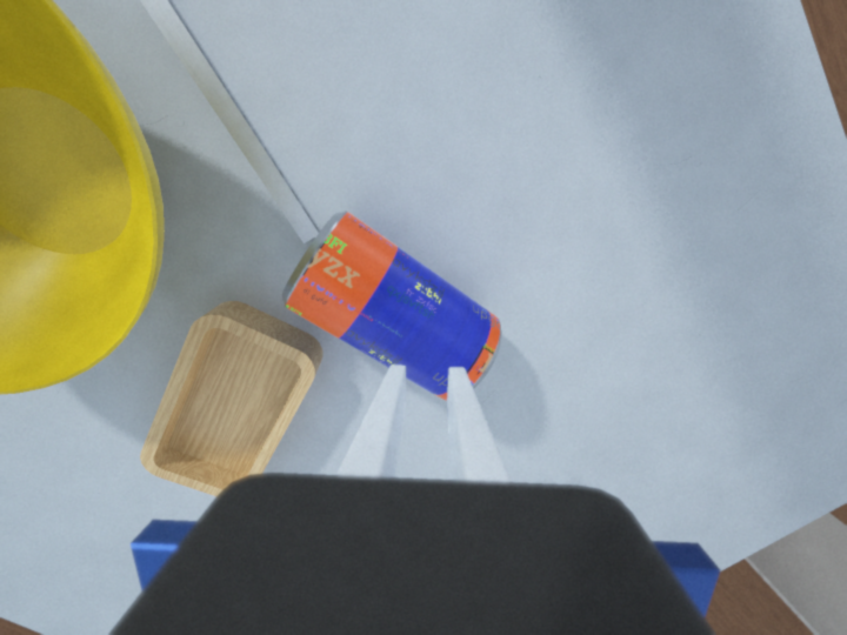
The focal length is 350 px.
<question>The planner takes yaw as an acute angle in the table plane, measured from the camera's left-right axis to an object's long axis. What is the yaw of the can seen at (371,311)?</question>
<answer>Roughly 36 degrees</answer>
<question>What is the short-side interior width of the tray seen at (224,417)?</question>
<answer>Roughly 6 cm</answer>
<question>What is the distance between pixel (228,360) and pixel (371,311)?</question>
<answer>Roughly 13 cm</answer>
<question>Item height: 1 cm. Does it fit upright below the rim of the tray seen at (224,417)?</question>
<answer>Yes</answer>
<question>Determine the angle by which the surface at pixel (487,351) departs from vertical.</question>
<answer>Roughly 57 degrees</answer>
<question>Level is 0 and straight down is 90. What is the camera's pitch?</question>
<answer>Roughly 69 degrees</answer>
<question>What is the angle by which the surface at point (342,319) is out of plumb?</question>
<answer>Roughly 70 degrees</answer>
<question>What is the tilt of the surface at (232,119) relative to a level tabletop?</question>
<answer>Roughly 0 degrees</answer>
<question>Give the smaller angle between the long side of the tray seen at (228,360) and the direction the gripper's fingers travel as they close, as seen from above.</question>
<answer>Roughly 61 degrees</answer>
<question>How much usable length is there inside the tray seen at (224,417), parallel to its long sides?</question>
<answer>Roughly 13 cm</answer>
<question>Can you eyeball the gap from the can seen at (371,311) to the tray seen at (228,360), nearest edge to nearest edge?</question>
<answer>Roughly 3 cm</answer>
